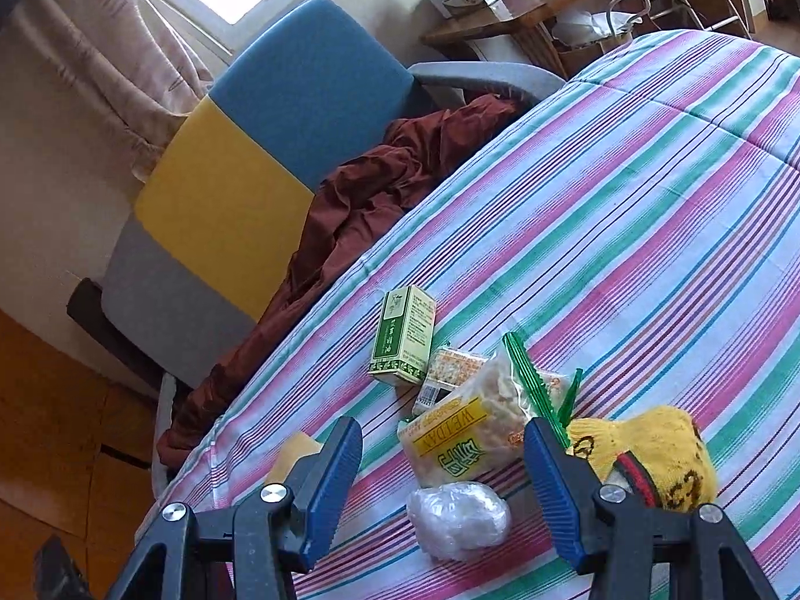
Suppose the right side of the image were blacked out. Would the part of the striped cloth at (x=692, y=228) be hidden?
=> yes
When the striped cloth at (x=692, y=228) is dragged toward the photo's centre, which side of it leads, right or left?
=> left
